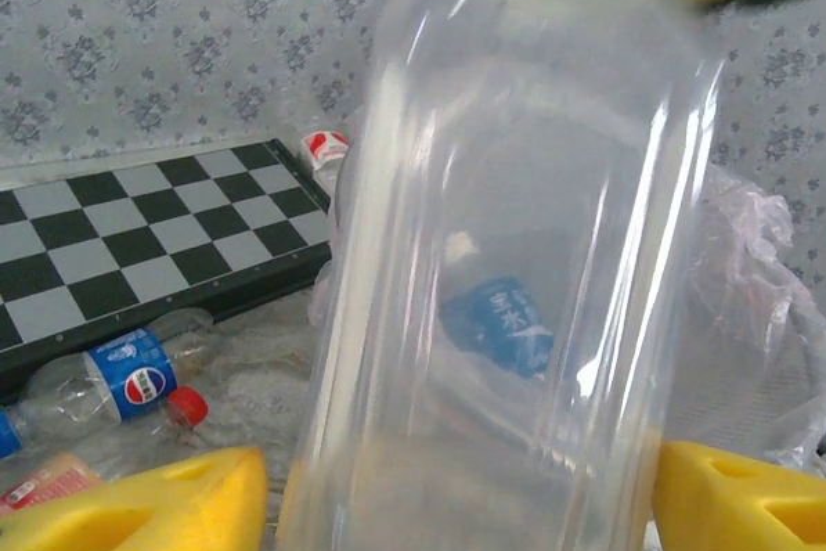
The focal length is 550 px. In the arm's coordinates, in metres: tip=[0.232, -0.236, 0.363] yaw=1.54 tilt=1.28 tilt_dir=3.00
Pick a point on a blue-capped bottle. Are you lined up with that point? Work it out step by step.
Blue-capped bottle: at (97, 388)
Where the gripper would land, going straight down: below the image
Offset right in the image ~ -0.157 m
Offset up in the image ~ 0.165 m
Image right, in the arm's axes = (cos(yaw), sin(yaw)) = (cos(1.54), sin(1.54)) = (0.031, 1.000)
Image up, in the arm's axes = (-sin(yaw), cos(yaw)) = (-1.000, 0.031)
Move = offset right * image right + offset up * image up = -0.157 * (0.031, 1.000) + 0.165 * (-1.000, 0.031) = (-0.170, -0.152) m
Target = tip + move = (0.232, -0.236) + (-0.170, -0.152) = (0.062, -0.388) m
Length of the move = sqrt((-0.170)**2 + (-0.152)**2) = 0.228 m
Lined up (within 0.02 m)? 0.228 >= 0.02, so no
